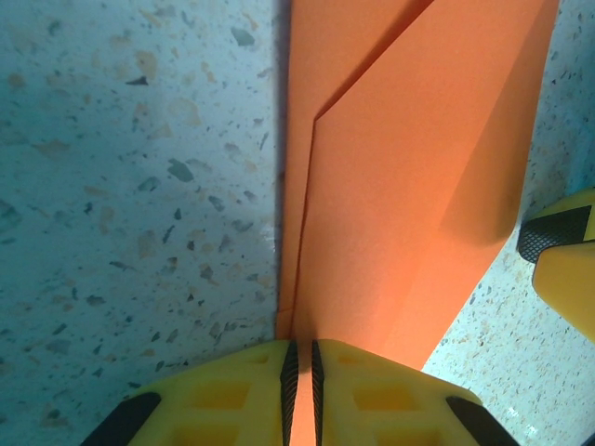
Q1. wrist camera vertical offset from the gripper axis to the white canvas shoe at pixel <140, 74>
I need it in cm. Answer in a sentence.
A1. I don't see the white canvas shoe anywhere in the frame.

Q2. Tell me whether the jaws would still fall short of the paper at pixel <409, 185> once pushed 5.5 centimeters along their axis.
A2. No

